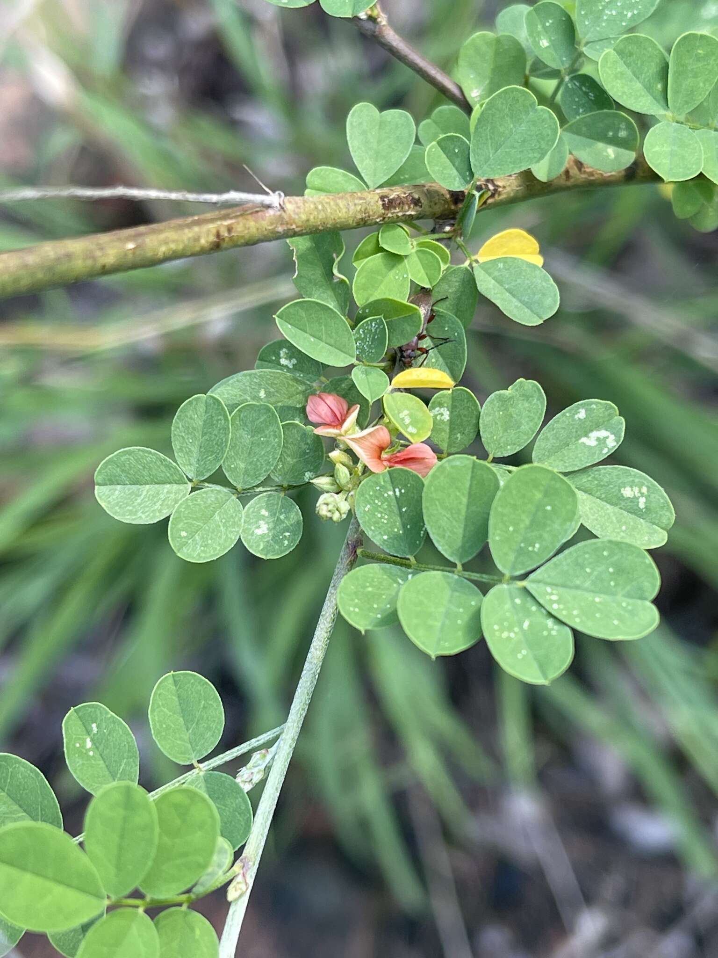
the green leaf at pixel (600, 589) vs the thin twig at pixel (410, 55), which is further away
The thin twig
The hairy stem at pixel (426, 568) is how far from the camera?
~11.6 cm
How far off is the yellow leaflet at pixel (422, 380) from whoever took this picture?
~11.8 cm
dist the plant stem at pixel (284, 746) to the thin twig at pixel (410, 55)?
~8.7 cm
Looking at this photo, what's the depth of the plant stem at pixel (284, 746)?
~11.0 cm
